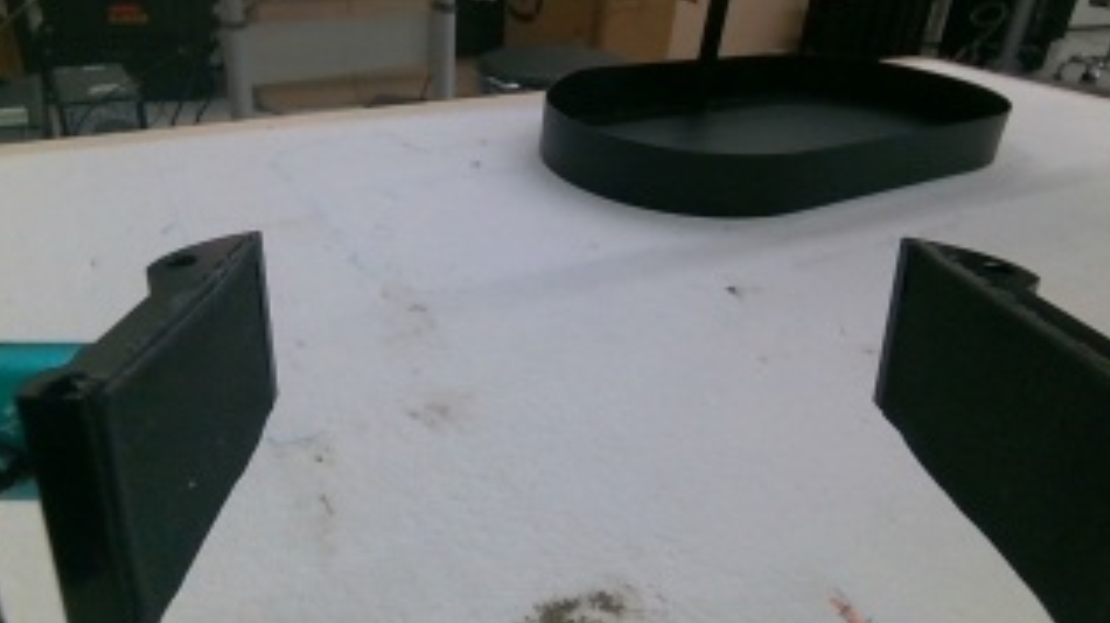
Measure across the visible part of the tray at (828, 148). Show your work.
Real size ≈ 24.8 cm
Opposite edges: (544, 136), (999, 136)
Apparent size = 999 - 544 = 455 px
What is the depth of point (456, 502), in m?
0.180
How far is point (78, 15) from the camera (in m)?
2.029
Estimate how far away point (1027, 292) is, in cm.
7.8
